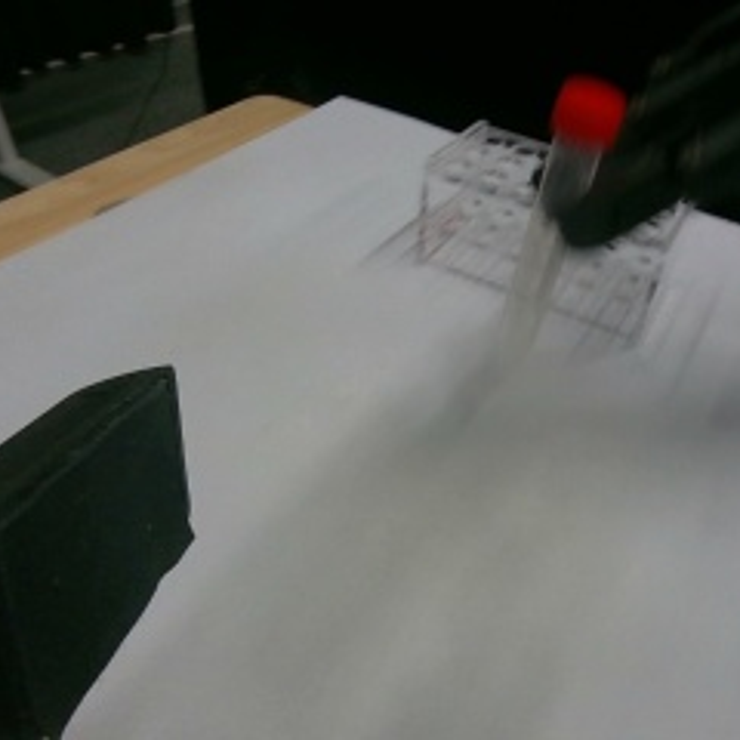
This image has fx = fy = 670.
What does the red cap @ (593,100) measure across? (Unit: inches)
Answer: 0.8 in
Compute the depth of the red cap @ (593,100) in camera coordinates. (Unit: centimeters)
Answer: 20.8 cm
